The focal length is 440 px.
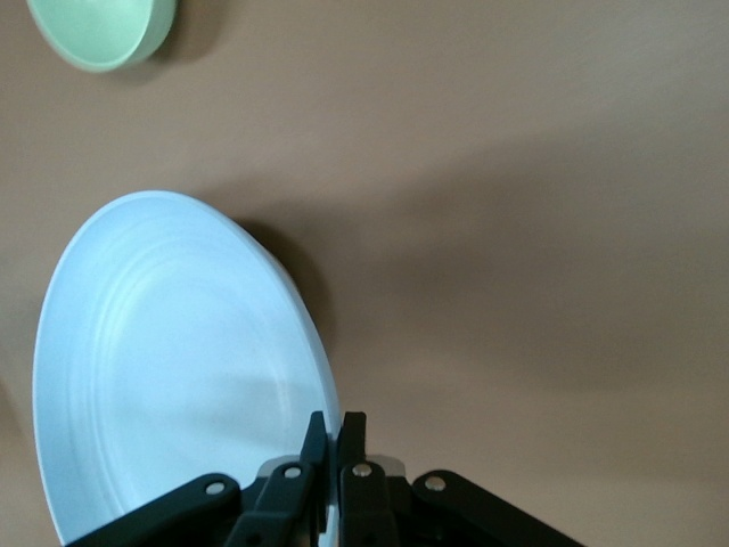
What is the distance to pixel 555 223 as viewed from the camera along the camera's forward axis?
1.097 feet

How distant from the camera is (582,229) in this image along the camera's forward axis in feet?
1.079

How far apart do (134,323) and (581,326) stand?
31.7 centimetres

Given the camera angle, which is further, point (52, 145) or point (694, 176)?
point (52, 145)

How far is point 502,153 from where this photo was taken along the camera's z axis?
1.091 ft

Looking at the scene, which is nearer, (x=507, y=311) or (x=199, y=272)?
(x=199, y=272)

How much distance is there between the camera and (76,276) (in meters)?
0.220

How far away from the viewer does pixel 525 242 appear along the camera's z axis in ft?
1.133

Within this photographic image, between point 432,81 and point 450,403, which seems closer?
point 432,81

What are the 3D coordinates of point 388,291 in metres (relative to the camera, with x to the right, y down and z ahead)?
(0.019, 0.014, 0.396)

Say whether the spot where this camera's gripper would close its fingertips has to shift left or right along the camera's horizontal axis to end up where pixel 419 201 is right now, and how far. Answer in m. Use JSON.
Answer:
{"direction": "right", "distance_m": 0.054}

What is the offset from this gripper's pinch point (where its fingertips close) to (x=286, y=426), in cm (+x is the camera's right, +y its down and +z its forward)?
(-2.8, 1.3, 4.8)

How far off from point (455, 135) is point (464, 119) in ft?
0.044

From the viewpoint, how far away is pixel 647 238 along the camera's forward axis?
1.036ft

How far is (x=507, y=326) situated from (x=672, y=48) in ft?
0.731

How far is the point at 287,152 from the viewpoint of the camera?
1.283 feet

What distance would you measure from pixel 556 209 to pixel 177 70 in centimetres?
35.5

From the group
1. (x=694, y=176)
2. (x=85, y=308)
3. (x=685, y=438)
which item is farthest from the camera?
(x=685, y=438)

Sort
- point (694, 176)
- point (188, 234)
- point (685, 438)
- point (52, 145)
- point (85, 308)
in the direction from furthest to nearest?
point (52, 145)
point (685, 438)
point (694, 176)
point (85, 308)
point (188, 234)

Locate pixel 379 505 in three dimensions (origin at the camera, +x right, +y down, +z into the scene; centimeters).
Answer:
(0.3, 5.2, 9.9)

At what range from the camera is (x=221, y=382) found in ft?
0.753

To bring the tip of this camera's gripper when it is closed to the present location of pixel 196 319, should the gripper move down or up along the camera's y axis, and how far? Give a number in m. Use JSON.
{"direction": "up", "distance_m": 0.037}

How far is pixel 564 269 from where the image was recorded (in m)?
0.341

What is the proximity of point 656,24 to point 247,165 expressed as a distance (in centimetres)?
32.8

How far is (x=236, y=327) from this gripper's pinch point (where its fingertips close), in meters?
0.086

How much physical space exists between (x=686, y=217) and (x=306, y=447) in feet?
1.013

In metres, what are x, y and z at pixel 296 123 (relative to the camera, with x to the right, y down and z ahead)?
(-0.061, -0.131, 0.381)
